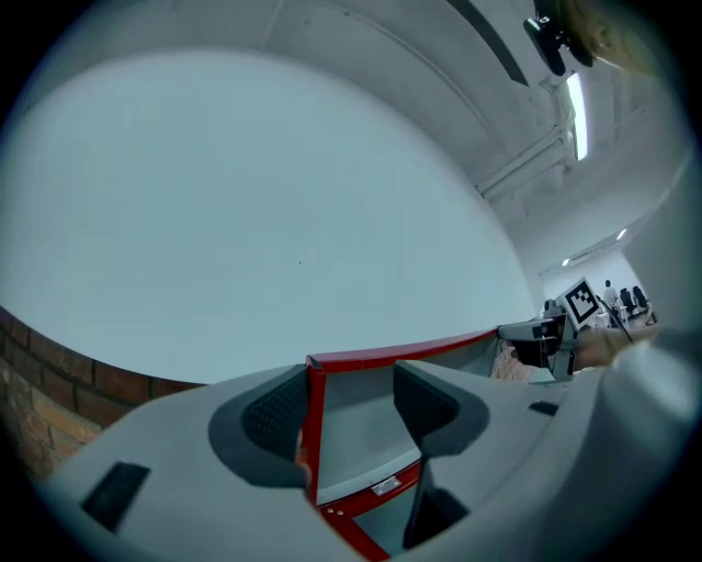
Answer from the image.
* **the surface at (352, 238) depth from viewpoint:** 190 mm.
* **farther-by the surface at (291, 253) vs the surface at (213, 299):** 45 mm.
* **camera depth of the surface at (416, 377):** 66 mm.
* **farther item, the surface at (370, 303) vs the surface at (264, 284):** The surface at (370, 303).
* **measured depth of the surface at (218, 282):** 106 mm.
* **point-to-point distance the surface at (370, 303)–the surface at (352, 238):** 78 mm.
